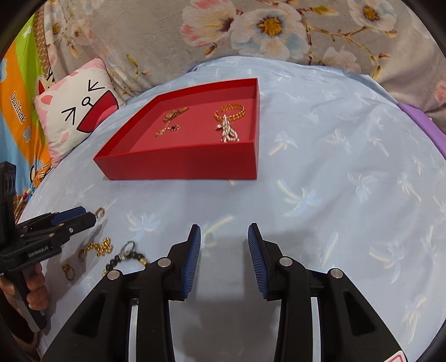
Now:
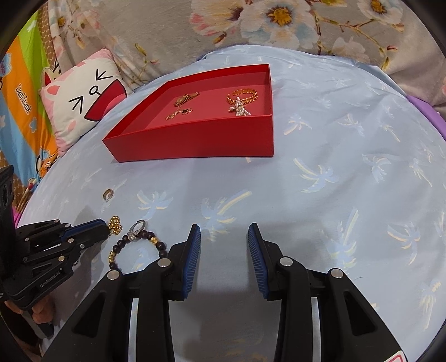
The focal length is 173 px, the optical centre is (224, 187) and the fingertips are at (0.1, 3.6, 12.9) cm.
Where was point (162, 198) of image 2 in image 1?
[150, 220]
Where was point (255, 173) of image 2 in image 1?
[239, 197]
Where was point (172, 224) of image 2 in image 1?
[160, 244]
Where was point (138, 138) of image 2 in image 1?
[127, 159]
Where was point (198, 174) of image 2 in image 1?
[184, 197]
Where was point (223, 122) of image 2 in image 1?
[207, 147]
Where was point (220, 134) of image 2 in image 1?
[203, 158]
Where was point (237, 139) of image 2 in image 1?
[221, 163]
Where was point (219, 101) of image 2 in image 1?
[207, 117]
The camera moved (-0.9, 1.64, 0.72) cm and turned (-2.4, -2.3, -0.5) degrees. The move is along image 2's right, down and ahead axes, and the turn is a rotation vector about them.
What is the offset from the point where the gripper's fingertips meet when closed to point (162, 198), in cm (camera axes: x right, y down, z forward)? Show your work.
Same point in image 1: (150, 220)
Lens distortion: too large to triangulate
Depth by eye ≈ 17.3 cm
Right of the camera ≈ -6.5 cm
Down from the camera ≈ 1.2 cm
From the fingertips = (right, down, depth) − fingertips = (-6.5, 1.2, 17.3) − (0.1, 3.6, 12.9) = (-6.6, -2.4, 4.4) cm
Would the fingertips close on that exact spot? no
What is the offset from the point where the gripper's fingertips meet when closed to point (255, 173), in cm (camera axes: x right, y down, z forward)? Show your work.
Same point in image 1: (239, 197)
Lens distortion: small
Corrected for the turn = (239, 197) rotated by (2.4, 2.3, 0.5) degrees = (246, 190)
Disparity in y = 190 − 173 = 17 px
Pixels from centre = 190 − 187 = 3 px
Depth = (focal length × move down − pixels from centre × move ahead) ÷ disparity = (173 × 1.64 − 3 × 0.72) ÷ 17 = (283.72 − 2.16) ÷ 17 = 281.56 ÷ 17 = 16.6 cm
Right of the camera = (x − centre x) × depth ÷ focal length = (255 − 224) × 16.6 ÷ 173 = 3.0 cm
Down from the camera = (y − centre y) × depth ÷ focal length = (173 − 187) × 16.6 ÷ 173 = -1.3 cm
From the fingertips = (right, down, depth) − fingertips = (3.0, -1.3, 16.6) − (0.1, 3.6, 12.9) = (2.9, -4.9, 3.7) cm
Would the fingertips close on that exact spot? no
